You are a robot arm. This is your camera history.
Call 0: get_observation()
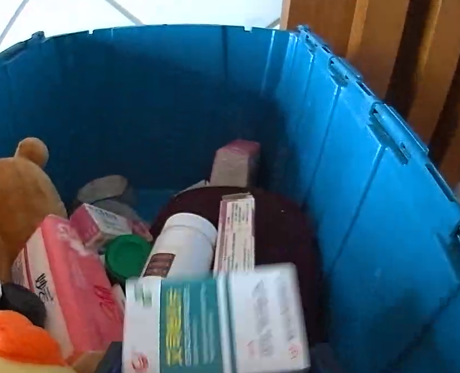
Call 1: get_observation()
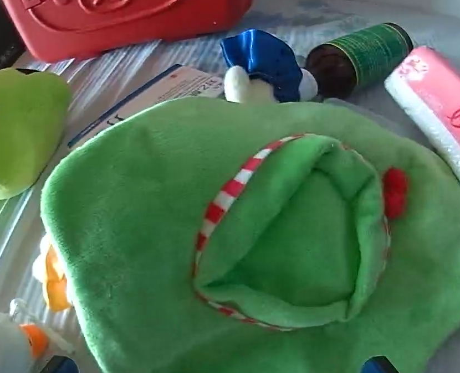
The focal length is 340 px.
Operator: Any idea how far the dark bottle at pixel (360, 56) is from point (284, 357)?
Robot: 22.7 cm.
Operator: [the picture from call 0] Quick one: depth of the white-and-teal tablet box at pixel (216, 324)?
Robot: 9.3 cm.
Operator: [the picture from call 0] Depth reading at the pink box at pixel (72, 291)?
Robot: 18.0 cm.
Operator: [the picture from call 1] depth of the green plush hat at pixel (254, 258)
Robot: 14.1 cm.
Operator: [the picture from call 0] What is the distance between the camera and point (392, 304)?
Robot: 14.9 cm.
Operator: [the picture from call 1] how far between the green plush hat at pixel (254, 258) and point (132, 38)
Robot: 32.3 cm.
